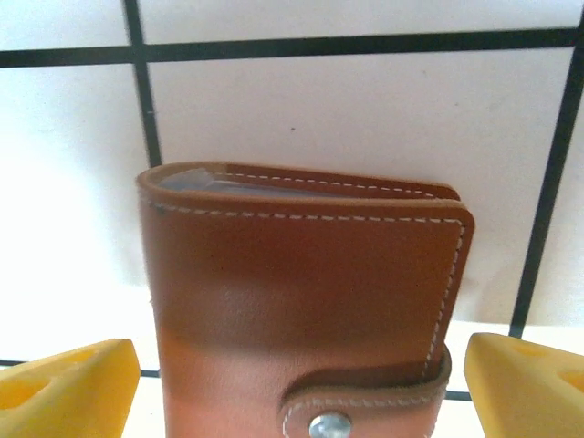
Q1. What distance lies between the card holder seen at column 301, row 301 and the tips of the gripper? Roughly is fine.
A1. The card holder is located 1 inch from the end effector's fingertips.

